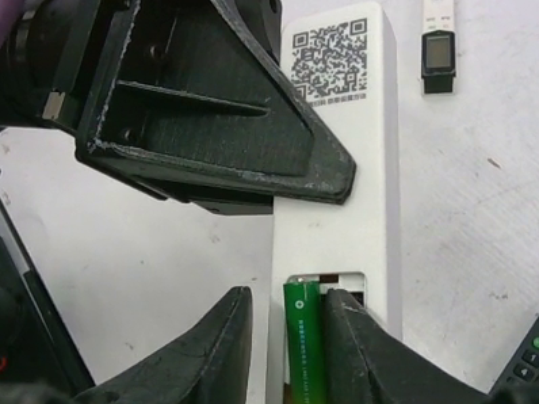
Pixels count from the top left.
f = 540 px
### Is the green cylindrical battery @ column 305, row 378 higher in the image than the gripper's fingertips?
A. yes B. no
B

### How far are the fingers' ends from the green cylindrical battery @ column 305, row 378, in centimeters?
2.2 cm.

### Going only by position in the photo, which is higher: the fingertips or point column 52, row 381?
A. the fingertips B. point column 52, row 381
A

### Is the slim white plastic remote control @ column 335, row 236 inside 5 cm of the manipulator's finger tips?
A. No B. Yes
B

